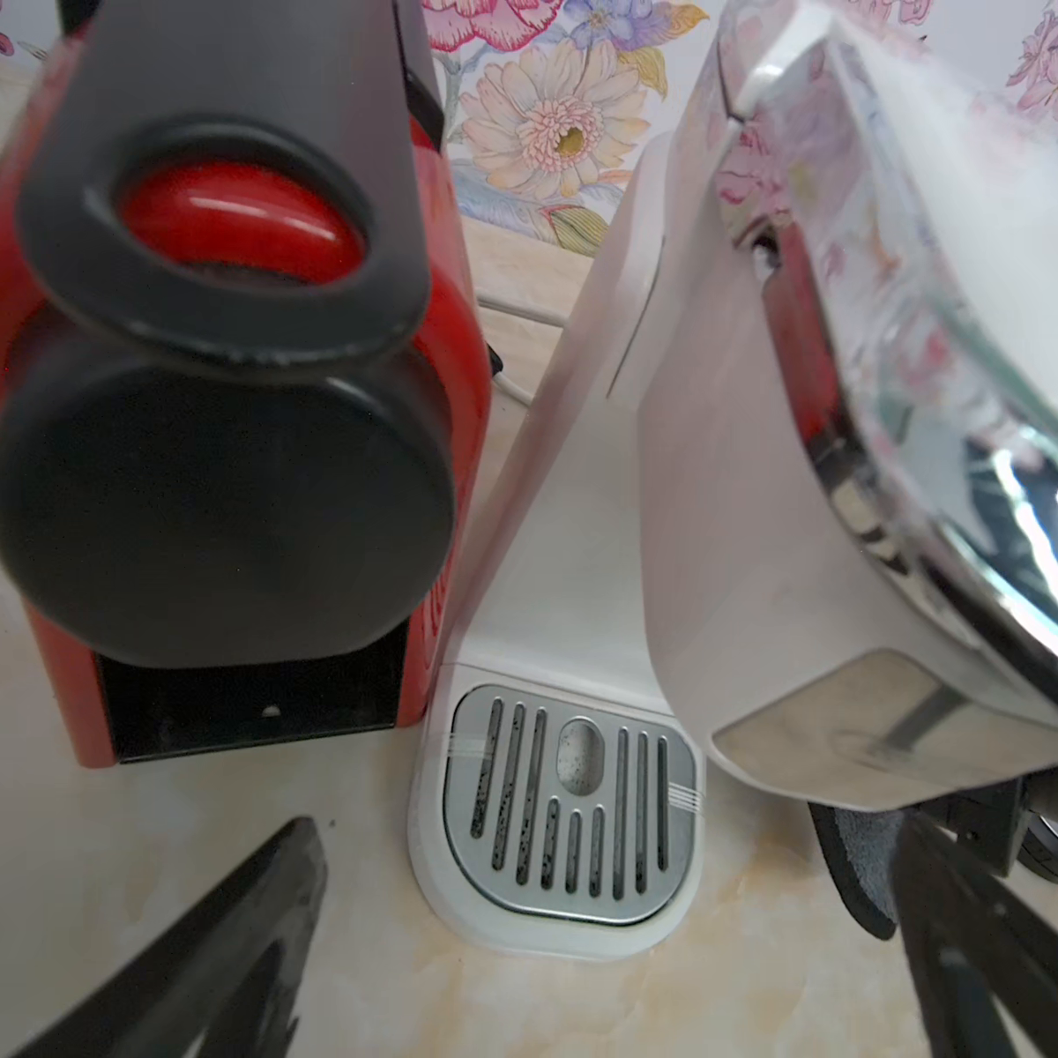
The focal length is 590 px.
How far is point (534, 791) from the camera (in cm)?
22.0
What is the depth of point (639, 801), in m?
0.233
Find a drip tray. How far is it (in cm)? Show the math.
Location: (569, 791)
Endpoints: (444, 789), (694, 826)
Apparent size = √((694 - 444)² + (826 - 789)²) = 253 px
Real size ≈ 9.9 cm
Depth = focal length · real size / apparent size = 590 · 9.9 / 253 = 23.1 cm
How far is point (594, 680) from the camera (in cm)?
24.8
